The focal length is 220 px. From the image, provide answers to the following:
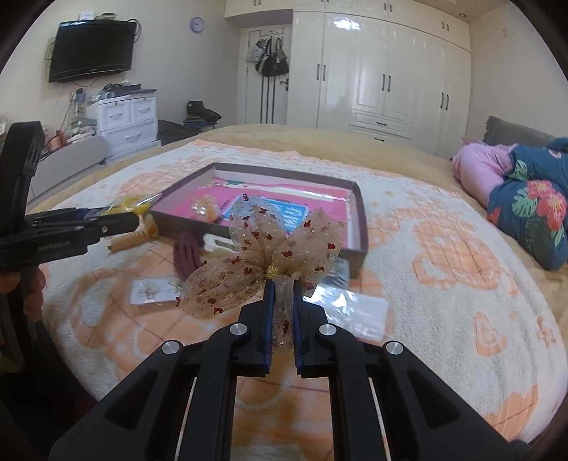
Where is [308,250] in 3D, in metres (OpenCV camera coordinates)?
(0.015, 0.010, 0.127)

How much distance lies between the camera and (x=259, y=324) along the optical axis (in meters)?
0.082

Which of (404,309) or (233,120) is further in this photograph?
(233,120)

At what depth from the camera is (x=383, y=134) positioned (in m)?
2.255

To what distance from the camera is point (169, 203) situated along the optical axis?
325 mm

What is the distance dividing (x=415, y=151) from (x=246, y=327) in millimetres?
1642

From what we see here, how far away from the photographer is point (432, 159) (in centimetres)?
117.5

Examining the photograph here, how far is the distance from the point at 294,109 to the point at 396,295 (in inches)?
108.54

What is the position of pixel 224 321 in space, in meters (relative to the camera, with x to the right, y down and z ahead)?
(-0.048, 0.075, 0.169)

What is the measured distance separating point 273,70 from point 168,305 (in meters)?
3.399

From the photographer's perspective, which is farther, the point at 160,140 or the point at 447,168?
the point at 160,140

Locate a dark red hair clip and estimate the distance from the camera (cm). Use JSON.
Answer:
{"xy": [186, 257], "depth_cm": 21.4}

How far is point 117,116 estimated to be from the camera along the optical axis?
1011mm

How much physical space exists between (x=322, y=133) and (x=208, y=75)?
2.040 metres

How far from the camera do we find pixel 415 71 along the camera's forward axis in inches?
66.33

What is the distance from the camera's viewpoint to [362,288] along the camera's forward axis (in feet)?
0.714

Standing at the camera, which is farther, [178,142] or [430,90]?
[430,90]

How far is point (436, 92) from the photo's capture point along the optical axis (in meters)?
1.712
